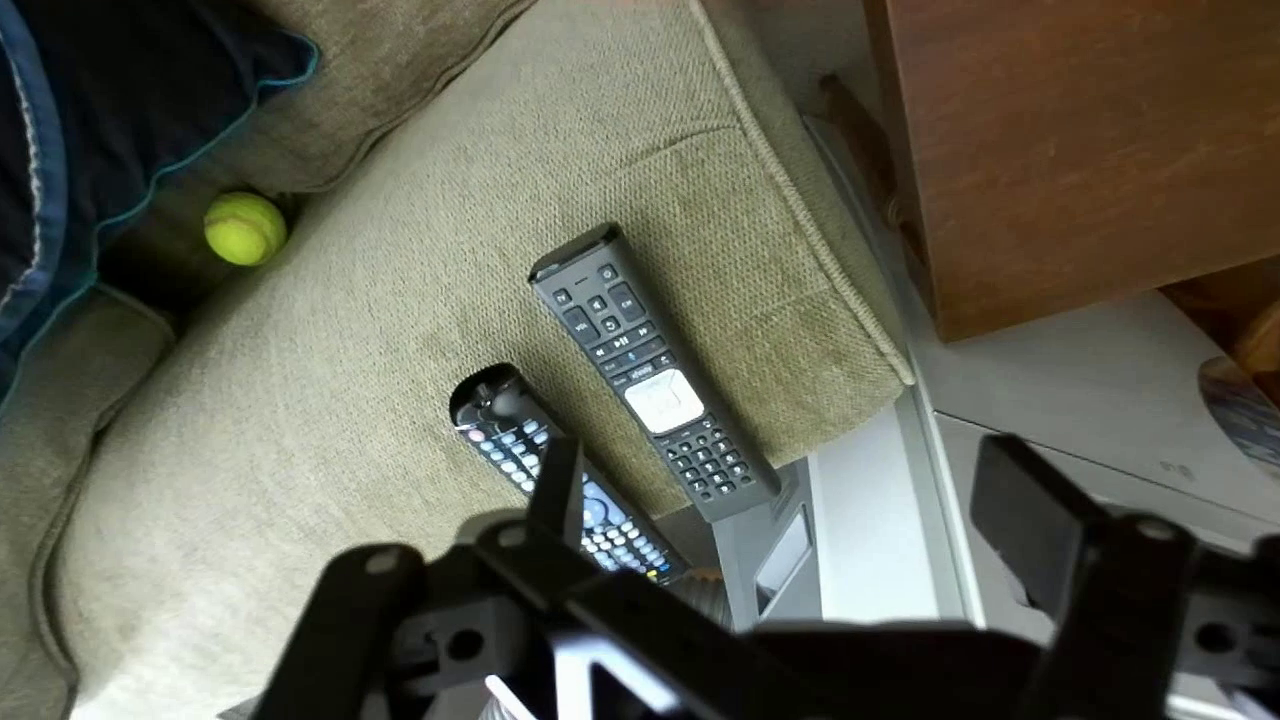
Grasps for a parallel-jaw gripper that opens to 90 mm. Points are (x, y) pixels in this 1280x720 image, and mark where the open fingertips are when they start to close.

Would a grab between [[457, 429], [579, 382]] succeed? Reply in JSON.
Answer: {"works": true}

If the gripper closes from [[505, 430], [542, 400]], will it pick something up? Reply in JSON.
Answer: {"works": false, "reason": "too_narrow"}

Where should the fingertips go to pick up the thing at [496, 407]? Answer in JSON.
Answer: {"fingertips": [[479, 348], [526, 484]]}

